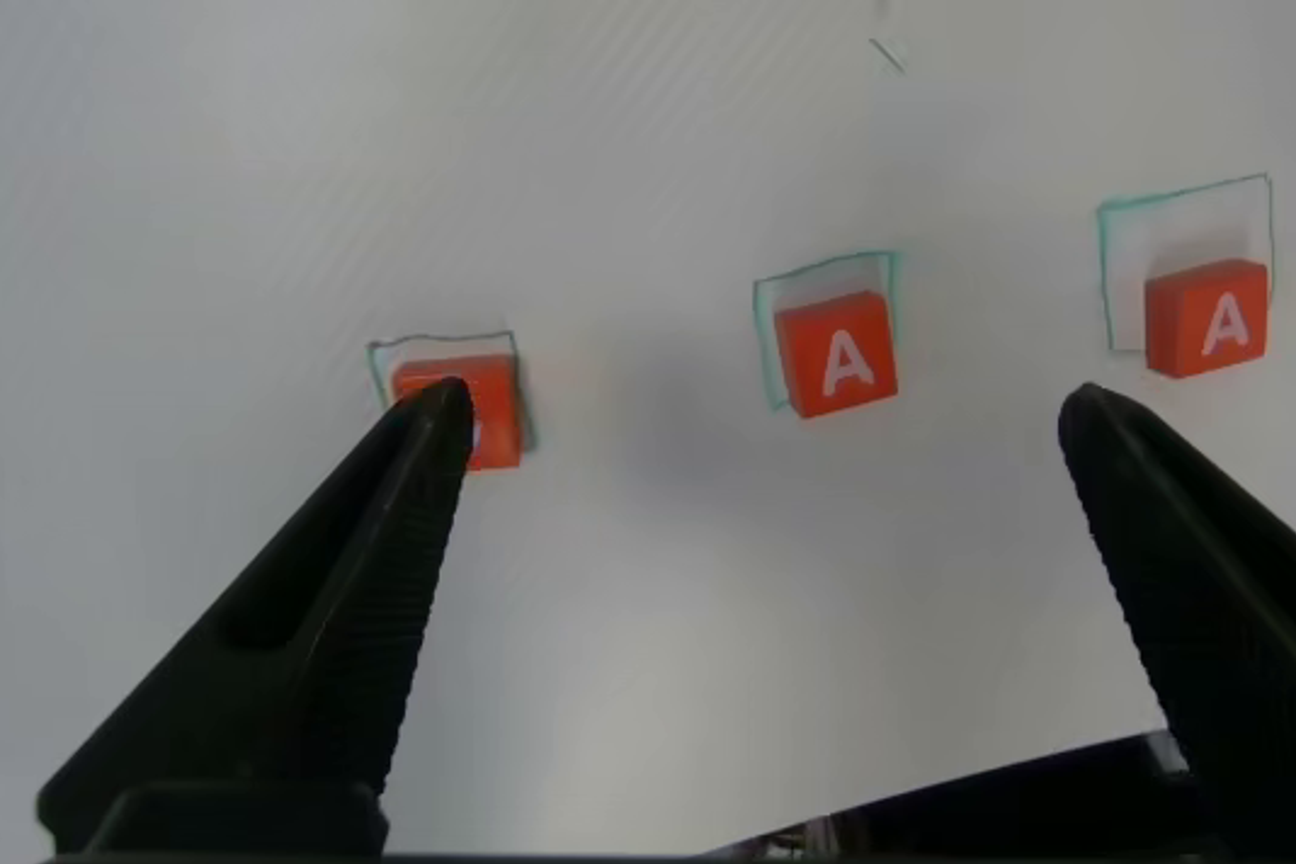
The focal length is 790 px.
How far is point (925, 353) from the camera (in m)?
0.24
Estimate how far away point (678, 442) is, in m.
0.24
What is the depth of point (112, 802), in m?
0.06
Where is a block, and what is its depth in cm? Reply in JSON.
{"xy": [1207, 302], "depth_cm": 23.2}
